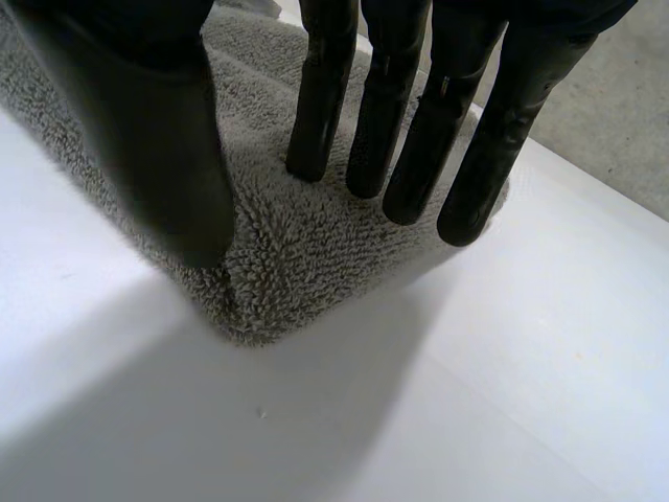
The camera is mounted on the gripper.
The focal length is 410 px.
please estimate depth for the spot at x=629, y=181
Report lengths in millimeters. Judging by eye, the spot at x=629, y=181 is 562 mm from the camera.
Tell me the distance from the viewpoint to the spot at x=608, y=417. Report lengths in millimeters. The distance between the lens and the spot at x=608, y=417 is 176 mm.
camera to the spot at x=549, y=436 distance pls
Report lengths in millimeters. Relative to the camera, the spot at x=549, y=436 sits at a depth of 155 mm.
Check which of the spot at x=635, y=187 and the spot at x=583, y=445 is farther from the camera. In terms of distance to the camera, between the spot at x=635, y=187 and the spot at x=583, y=445 the larger belongs to the spot at x=635, y=187.
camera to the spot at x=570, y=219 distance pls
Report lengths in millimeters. The camera is separated from the spot at x=570, y=219 by 369 mm.
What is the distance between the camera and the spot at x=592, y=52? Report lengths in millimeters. The depth of the spot at x=592, y=52 is 532 mm.
